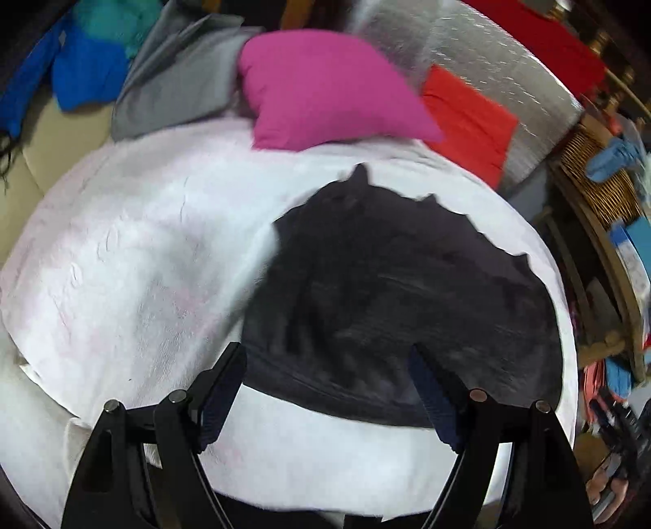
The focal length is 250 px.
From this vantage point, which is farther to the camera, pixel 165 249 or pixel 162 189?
pixel 162 189

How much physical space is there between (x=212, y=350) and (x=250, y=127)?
0.417m

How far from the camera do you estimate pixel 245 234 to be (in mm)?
279

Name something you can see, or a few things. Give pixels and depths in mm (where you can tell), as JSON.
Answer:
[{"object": "silver quilted panel", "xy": [488, 53]}, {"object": "red cushion", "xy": [467, 118], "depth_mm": 632}, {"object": "pink pillow", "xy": [326, 86], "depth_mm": 350}, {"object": "white bedspread", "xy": [143, 265], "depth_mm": 223}]

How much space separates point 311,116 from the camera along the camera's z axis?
35.7 centimetres

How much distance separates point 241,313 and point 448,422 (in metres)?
0.207

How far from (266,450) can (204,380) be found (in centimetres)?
15.9

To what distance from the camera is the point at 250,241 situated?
0.907 feet

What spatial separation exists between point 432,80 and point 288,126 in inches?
26.79

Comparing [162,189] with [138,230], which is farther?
[162,189]

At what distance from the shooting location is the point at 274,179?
0.342 meters

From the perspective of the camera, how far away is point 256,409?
19.6cm

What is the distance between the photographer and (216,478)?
16.2 cm

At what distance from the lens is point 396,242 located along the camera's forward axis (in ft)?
0.927

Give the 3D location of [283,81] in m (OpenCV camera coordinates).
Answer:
(-0.075, -0.356, 0.342)

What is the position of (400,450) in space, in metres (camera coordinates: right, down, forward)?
(0.080, 0.182, 0.211)

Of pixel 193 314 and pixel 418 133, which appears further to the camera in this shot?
pixel 418 133

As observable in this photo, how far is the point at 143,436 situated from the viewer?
0.052 m
